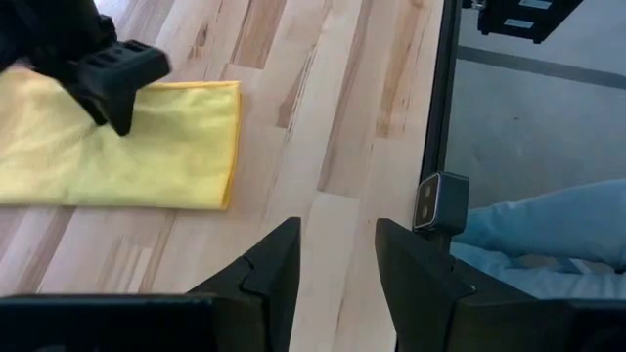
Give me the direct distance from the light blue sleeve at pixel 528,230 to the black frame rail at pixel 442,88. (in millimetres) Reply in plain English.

A string stretched from the light blue sleeve at pixel 528,230 to the black frame rail at pixel 442,88 would measure 423 mm.

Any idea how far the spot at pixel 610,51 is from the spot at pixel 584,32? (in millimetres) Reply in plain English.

The real-world distance between the spot at pixel 610,51 and the spot at pixel 584,32 is approximately 121 mm.

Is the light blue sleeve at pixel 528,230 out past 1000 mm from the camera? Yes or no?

No.

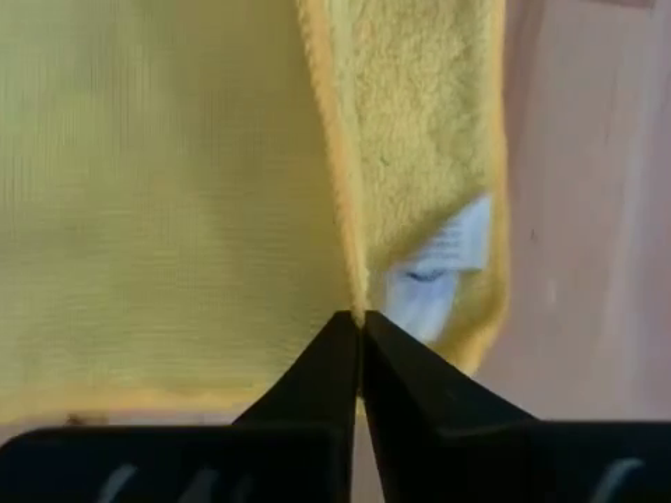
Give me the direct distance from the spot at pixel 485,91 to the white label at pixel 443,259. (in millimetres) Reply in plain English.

A string stretched from the spot at pixel 485,91 to the white label at pixel 443,259 would measure 45 mm.

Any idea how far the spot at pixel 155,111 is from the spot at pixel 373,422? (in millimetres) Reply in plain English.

The real-world distance between the spot at pixel 155,111 and the spot at pixel 373,422 is approximately 90 mm.

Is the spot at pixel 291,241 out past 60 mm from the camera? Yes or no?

Yes.

